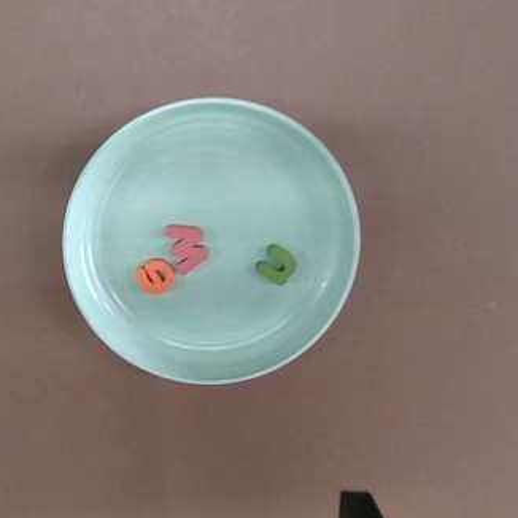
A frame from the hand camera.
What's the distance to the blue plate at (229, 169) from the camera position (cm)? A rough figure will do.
42

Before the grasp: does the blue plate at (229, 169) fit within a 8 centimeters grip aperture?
no

